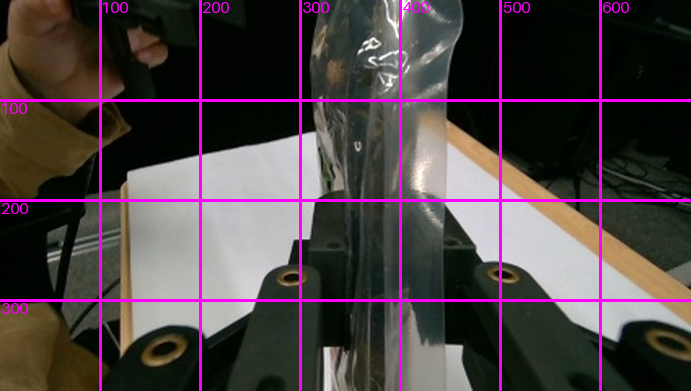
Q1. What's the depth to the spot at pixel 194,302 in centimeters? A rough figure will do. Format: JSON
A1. {"value_cm": 37}

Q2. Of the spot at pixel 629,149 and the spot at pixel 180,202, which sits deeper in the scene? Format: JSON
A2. {"value": "spot at pixel 629,149"}

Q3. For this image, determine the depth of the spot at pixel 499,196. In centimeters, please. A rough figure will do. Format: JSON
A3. {"value_cm": 51}

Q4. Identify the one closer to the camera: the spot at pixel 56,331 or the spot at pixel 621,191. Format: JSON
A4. {"value": "spot at pixel 56,331"}

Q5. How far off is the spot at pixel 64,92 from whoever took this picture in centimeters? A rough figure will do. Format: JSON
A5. {"value_cm": 29}

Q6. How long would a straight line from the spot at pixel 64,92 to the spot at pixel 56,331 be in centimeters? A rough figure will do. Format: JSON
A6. {"value_cm": 22}

